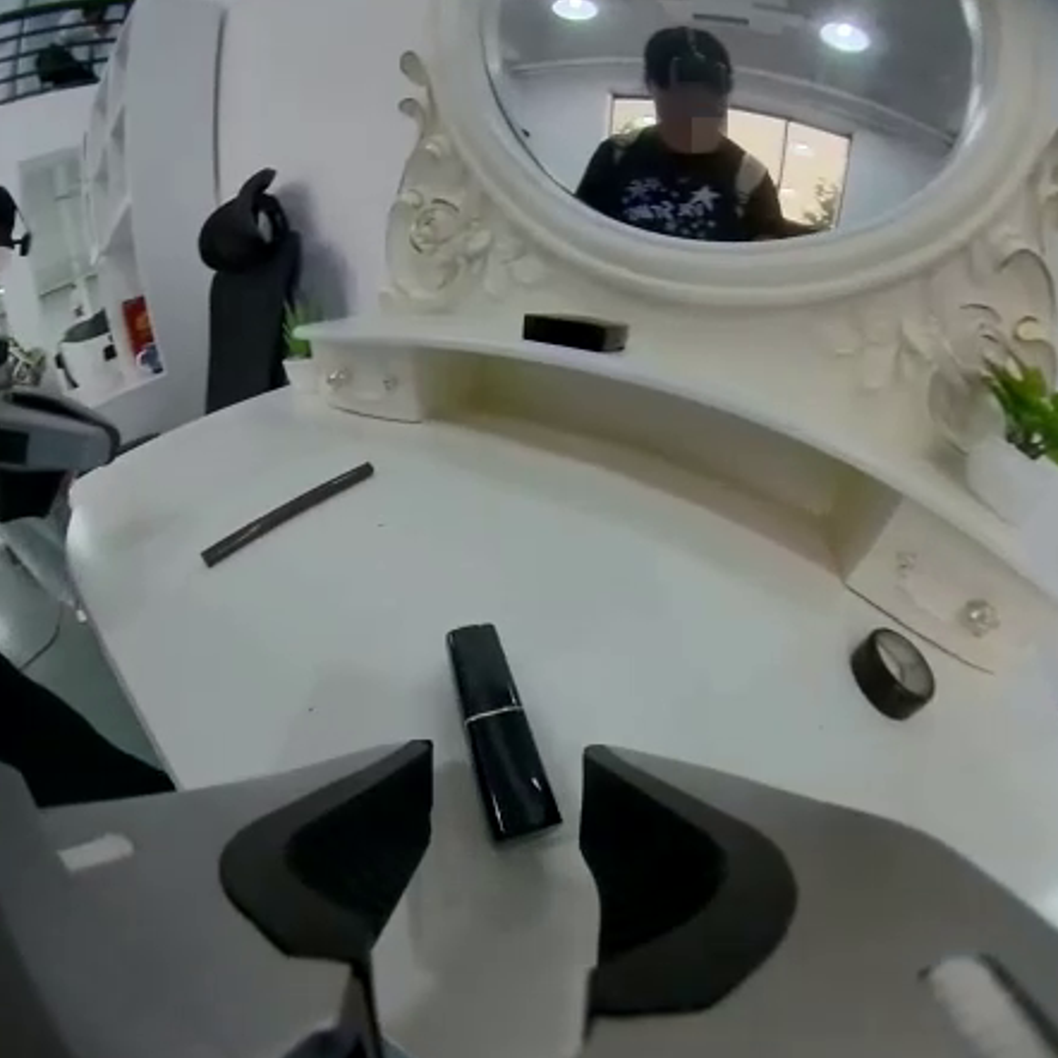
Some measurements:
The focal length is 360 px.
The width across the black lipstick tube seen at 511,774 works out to 20mm.
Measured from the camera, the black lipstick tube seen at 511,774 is 100mm away.
